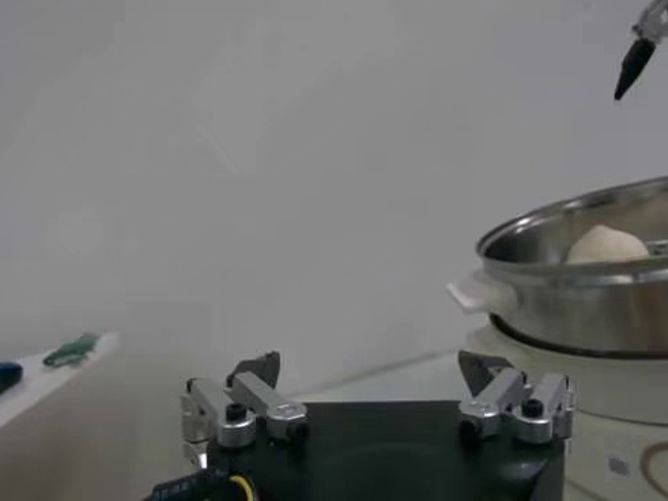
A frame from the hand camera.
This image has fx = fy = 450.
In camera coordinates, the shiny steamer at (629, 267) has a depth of 11.3 inches.
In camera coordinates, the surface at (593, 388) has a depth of 13.1 inches.
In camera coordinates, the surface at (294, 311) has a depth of 28.6 inches.
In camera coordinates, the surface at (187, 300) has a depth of 28.5 inches.
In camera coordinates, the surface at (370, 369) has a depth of 29.3 inches.
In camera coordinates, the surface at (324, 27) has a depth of 25.5 inches.
